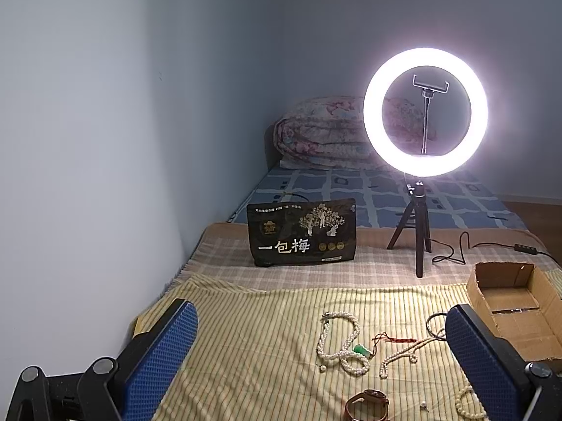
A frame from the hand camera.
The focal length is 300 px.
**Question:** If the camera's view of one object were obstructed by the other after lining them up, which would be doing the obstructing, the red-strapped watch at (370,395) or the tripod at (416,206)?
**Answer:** The red-strapped watch.

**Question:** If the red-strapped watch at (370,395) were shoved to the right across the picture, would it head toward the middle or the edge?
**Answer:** The edge.

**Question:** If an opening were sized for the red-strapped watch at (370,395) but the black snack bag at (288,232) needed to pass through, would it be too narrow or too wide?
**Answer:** Too narrow.

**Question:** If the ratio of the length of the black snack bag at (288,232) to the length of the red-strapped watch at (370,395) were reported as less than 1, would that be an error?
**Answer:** Yes.

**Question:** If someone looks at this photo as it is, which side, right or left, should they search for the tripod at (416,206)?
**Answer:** Right.

